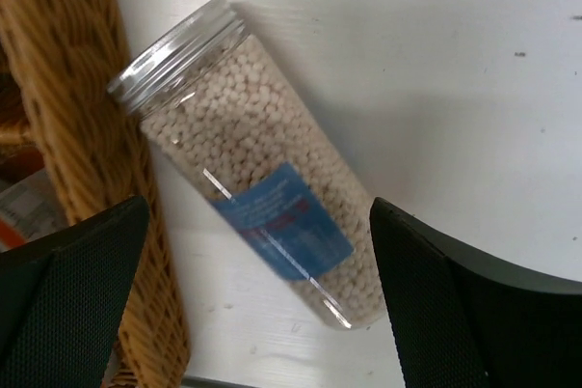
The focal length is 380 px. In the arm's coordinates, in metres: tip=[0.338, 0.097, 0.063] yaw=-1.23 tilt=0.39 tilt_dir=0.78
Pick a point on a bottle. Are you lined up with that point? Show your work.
Bottle: pixel (212, 98)
Going straight down, the gripper lands at: (257, 204)
Offset right in the image ≈ -0.017 m
Offset up in the image ≈ 0.041 m
Image right, in the arm's axes = (cos(yaw), sin(yaw)) = (cos(-1.23), sin(-1.23)) = (0.334, -0.942)
Image up, in the arm's axes = (-sin(yaw), cos(yaw)) = (0.942, 0.334)
Move = offset right * image right + offset up * image up = -0.017 * (0.334, -0.942) + 0.041 * (0.942, 0.334) = (0.033, 0.030) m
Target = tip + move = (0.338, 0.097) + (0.033, 0.030) = (0.371, 0.127) m
Length of the move = sqrt(0.033^2 + 0.030^2) = 0.045 m
Lined up (within 0.02 m)? 0.045 >= 0.02, so no
